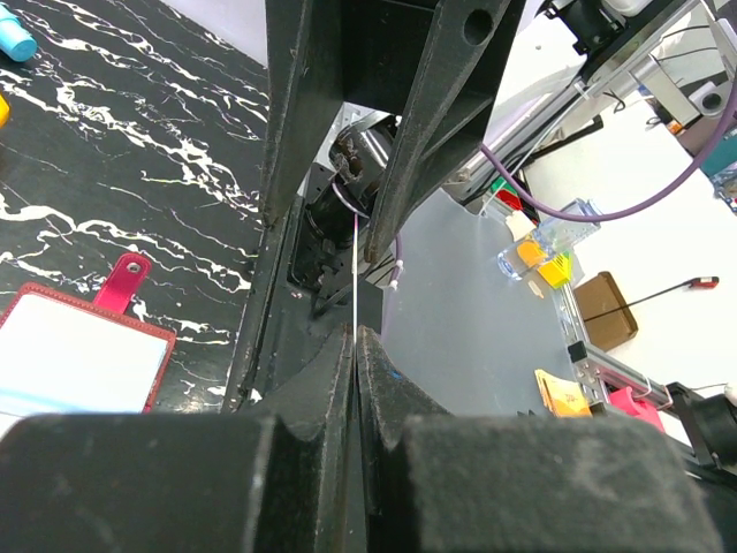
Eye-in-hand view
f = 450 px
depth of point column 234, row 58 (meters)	0.603
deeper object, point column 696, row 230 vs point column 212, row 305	point column 696, row 230
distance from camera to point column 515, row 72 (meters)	0.452
